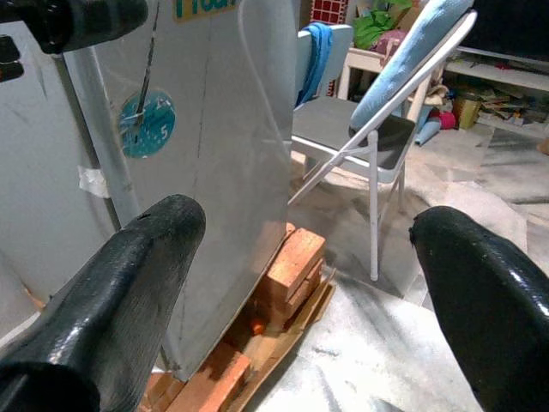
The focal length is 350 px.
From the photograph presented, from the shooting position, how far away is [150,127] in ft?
1.212

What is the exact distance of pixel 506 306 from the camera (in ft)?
0.217

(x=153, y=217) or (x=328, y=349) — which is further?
(x=328, y=349)

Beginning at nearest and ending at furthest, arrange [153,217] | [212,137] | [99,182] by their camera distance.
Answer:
[153,217], [99,182], [212,137]

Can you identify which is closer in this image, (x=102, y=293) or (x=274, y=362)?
(x=102, y=293)

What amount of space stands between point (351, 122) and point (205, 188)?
661mm

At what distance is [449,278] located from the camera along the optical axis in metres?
0.085

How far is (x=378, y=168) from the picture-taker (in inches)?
36.70

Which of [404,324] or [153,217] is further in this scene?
[404,324]

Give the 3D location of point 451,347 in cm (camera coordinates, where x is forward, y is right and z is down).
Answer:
(8.4, 4.4, 3.6)

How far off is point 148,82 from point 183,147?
0.318ft

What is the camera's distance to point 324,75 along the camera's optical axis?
1234 millimetres

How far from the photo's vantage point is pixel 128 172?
1.186ft

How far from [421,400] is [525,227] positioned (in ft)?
3.012

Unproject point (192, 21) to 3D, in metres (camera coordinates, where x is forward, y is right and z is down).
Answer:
(0.382, -0.088, -0.198)

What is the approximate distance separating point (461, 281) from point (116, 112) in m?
0.327

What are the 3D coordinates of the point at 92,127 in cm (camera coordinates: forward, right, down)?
(32.2, -16.7, -6.9)

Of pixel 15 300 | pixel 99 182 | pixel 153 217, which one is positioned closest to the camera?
pixel 153 217

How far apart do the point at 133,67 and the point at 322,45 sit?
92.4cm

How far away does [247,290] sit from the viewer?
31.23 inches

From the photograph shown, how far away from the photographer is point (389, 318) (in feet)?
3.370

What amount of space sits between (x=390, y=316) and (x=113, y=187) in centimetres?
91.9

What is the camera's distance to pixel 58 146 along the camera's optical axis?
358 mm
